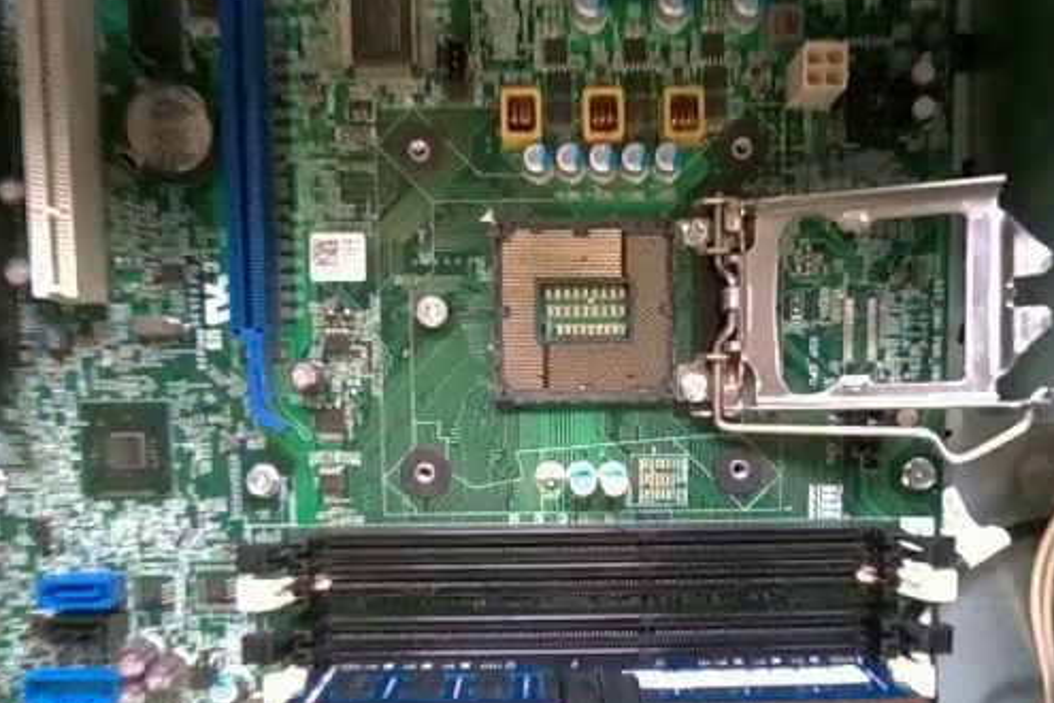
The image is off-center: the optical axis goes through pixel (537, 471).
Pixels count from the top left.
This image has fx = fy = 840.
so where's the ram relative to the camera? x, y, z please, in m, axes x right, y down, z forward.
(0.053, 0.048, 0.190)
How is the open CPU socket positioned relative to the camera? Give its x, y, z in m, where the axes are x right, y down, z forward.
(0.011, -0.037, 0.198)
